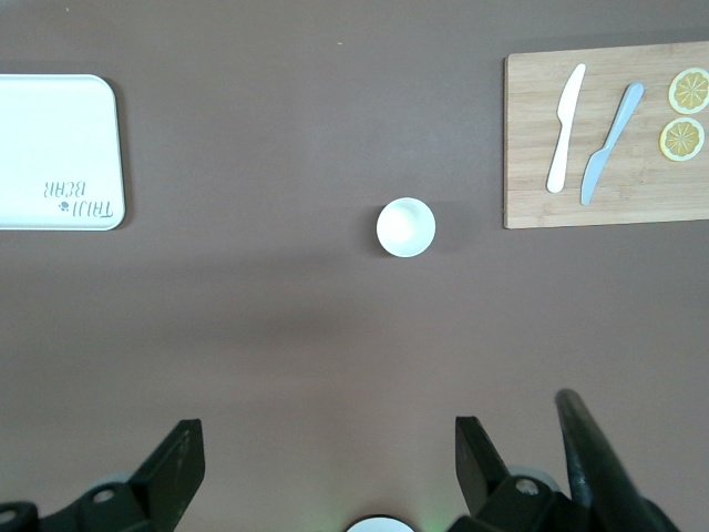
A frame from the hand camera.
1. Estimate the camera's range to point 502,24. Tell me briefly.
The depth is 0.585 m.
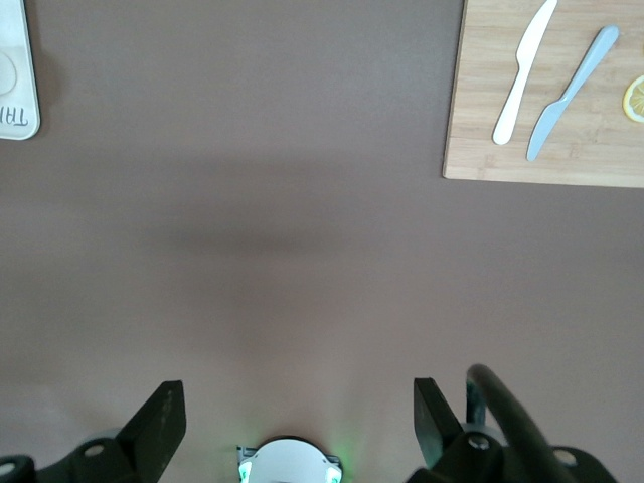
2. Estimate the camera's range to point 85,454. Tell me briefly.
The depth is 0.102 m.
